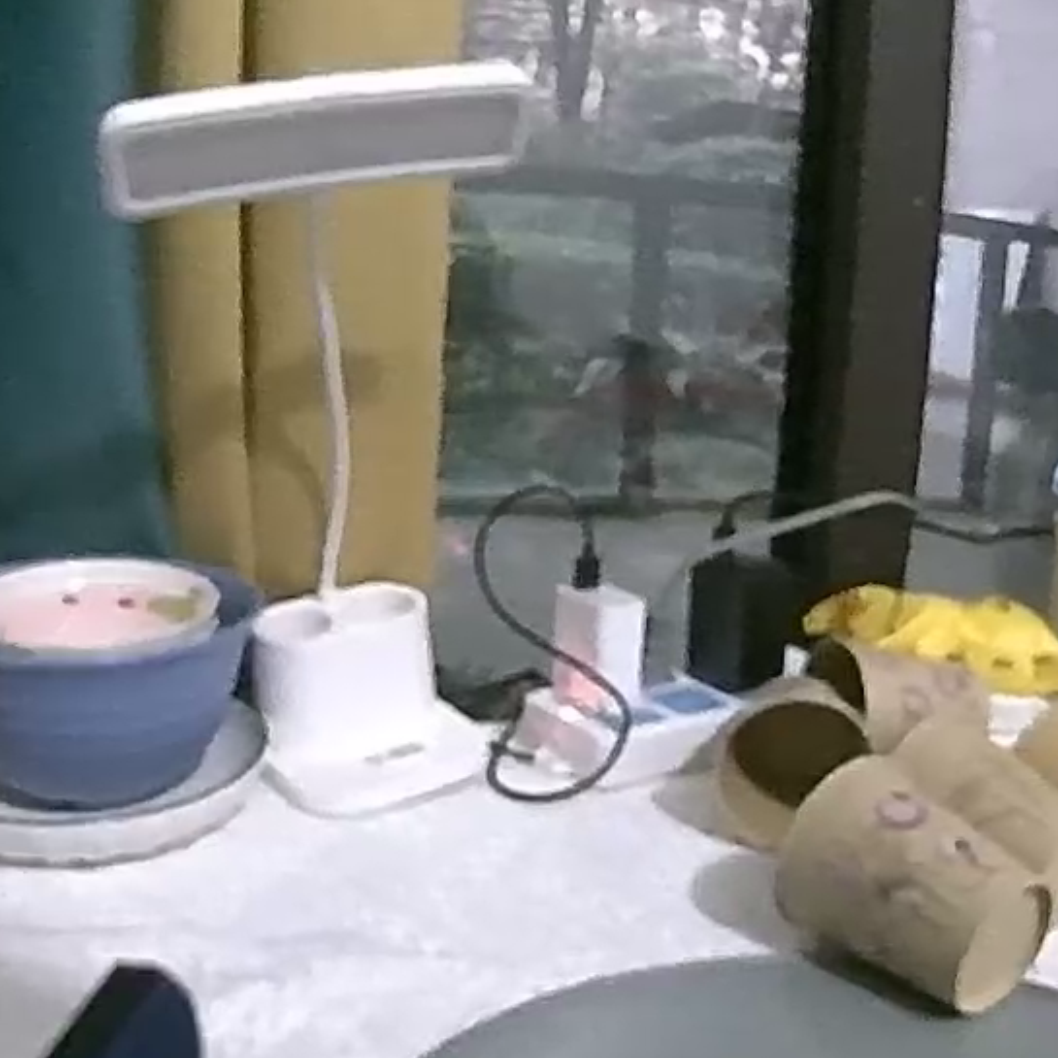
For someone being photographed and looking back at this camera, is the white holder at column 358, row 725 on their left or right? right
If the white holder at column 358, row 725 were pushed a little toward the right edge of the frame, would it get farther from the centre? no
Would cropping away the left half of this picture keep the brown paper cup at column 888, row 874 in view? yes
